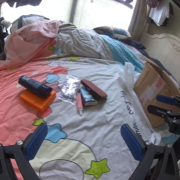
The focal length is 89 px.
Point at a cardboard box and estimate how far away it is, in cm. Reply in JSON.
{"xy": [155, 92], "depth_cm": 25.3}
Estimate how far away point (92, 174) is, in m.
0.155
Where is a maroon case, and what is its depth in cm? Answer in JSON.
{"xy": [94, 90], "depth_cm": 28.8}
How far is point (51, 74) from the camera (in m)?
0.361
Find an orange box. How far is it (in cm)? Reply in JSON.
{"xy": [38, 100], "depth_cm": 23.8}
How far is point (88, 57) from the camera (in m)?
0.499
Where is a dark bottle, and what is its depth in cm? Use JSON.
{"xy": [35, 86], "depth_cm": 23.2}
